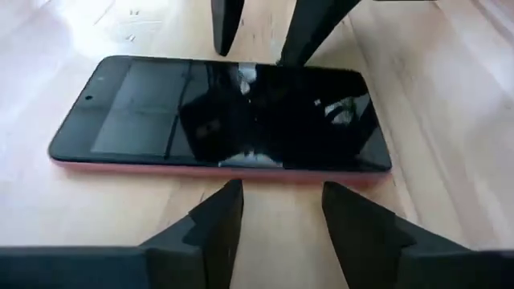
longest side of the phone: 5.7 inches.
